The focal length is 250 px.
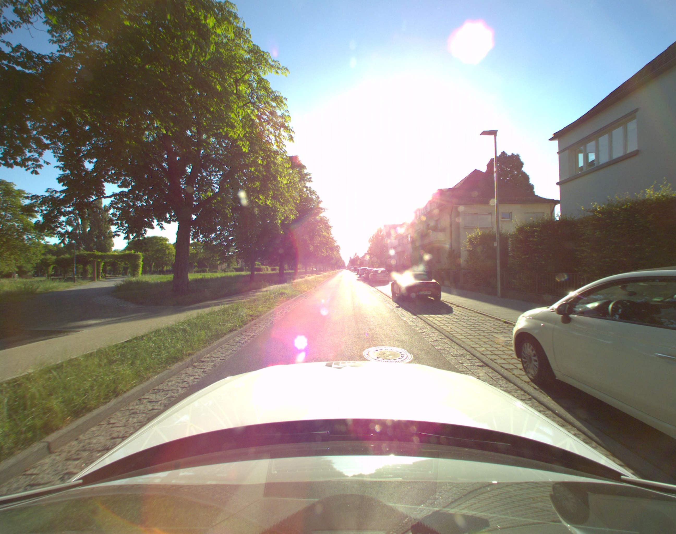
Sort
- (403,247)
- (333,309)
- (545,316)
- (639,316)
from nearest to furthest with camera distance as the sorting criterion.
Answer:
(639,316)
(545,316)
(333,309)
(403,247)

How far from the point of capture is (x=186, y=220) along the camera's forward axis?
1294 cm

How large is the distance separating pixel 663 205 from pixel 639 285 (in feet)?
19.6

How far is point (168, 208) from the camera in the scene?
11.8 metres

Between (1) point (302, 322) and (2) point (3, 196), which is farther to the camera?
(2) point (3, 196)

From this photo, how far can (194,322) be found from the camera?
6602 mm

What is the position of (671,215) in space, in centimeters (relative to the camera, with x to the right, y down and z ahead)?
(735, -111, 566)

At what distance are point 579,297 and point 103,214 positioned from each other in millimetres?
16430

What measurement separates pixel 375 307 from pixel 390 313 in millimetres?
1046

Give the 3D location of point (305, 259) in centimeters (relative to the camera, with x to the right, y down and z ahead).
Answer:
(-773, -118, 5288)

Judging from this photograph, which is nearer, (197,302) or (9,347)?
(9,347)

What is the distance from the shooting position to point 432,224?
1106 inches

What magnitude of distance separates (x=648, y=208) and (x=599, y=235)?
3.75 feet

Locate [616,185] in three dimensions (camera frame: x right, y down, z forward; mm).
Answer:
(9584, -2758, 8853)

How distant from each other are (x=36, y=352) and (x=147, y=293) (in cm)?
920

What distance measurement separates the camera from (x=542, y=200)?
23.5 metres

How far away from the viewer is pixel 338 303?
1082 cm

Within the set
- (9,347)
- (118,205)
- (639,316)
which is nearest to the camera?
(639,316)

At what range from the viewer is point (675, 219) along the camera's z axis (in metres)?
5.65

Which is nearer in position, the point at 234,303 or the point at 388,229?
the point at 234,303

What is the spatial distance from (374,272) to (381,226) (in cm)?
3486

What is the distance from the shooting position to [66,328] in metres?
6.72

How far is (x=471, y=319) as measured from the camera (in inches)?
277
